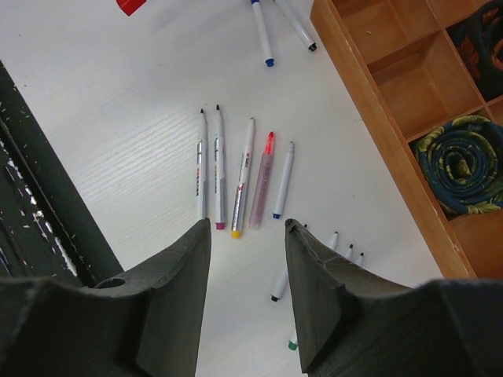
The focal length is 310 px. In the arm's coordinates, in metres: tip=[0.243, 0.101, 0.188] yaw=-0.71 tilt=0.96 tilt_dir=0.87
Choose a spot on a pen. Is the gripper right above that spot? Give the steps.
Pen: pixel (238, 214)
Spot straight below the gripper: (250, 217)
Error right in the picture ≈ -0.013 m
Error up in the picture ≈ 0.003 m
Picture right, in the arm's axes = (cos(yaw), sin(yaw)) = (cos(-0.71), sin(-0.71)) = (0.758, -0.652)
Picture up, in the arm's axes = (-sin(yaw), cos(yaw)) = (0.652, 0.758)
Move = error right × picture right + error up × picture up = -0.013 × (0.758, -0.652) + 0.003 × (0.652, 0.758) = (-0.008, 0.011) m
Goal = tip + move = (0.243, 0.101) + (-0.008, 0.011) = (0.235, 0.112) m
Distance to move = √((-0.008)² + 0.011²) = 0.014 m
Lined up (within 0.02 m)? 0.014 < 0.02, so yes
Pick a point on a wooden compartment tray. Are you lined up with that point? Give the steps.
Wooden compartment tray: pixel (409, 82)
Spot straight below the gripper: (250, 217)
Error right in the picture ≈ 0.173 m
Error up in the picture ≈ 0.145 m
Picture right, in the arm's axes = (cos(yaw), sin(yaw)) = (cos(-0.71), sin(-0.71)) = (0.758, -0.652)
Picture up, in the arm's axes = (-sin(yaw), cos(yaw)) = (0.652, 0.758)
Move = error right × picture right + error up × picture up = 0.173 × (0.758, -0.652) + 0.145 × (0.652, 0.758) = (0.226, -0.003) m
Goal = tip + move = (0.243, 0.101) + (0.226, -0.003) = (0.469, 0.098) m
Distance to move = √(0.226² + (-0.003)²) = 0.226 m
Lined up (within 0.02 m)? 0.226 ≥ 0.02, so no
